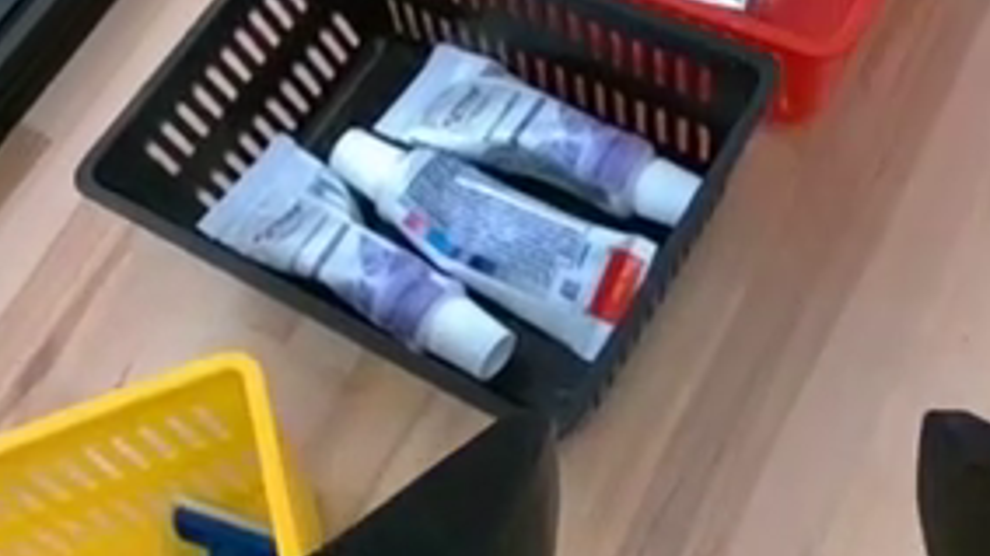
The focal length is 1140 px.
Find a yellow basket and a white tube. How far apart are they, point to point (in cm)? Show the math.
Yellow basket: at (8, 547), depth ~ 28.2 cm
White tube: at (536, 260), depth ~ 30.9 cm
Difference across the image ~ 14.9 cm
Depth difference = 30.9 - 28.2 = 2.7 cm
Total distance = sqrt(difference across the image**2 + depth difference**2) = sqrt(14.9**2 + 2.7**2) = 15.1 cm
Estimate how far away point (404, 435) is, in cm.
31.1
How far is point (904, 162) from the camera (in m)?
0.328
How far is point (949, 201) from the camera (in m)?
0.321
